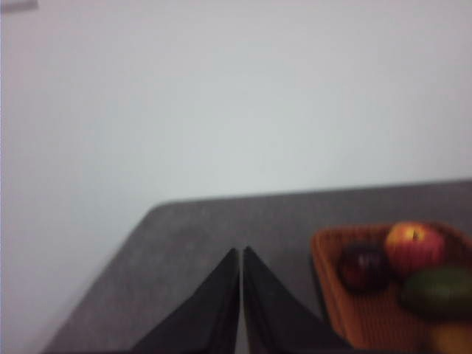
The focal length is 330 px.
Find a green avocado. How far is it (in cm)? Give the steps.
Location: (436, 293)
Edge pixels: (435, 268), (435, 318)
Span in the image = 318 - 268 = 50 px
Real span ≈ 5.2 cm
Distance from the camera = focal length · real span / span in the image = 330 · 5.2 / 50 = 34.3 cm
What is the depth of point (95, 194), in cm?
77.8
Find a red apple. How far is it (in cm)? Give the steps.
Location: (414, 246)
Edge pixels: (387, 255), (441, 236)
Span in the image = √((441 - 387)² + (255 - 236)²) = 57 px
Real span ≈ 6.7 cm
Distance from the camera = focal length · real span / span in the image = 330 · 6.7 / 57 = 38.8 cm
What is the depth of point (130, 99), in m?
0.703
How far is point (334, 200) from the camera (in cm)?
71.4
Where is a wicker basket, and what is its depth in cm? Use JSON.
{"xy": [372, 321], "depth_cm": 37.7}
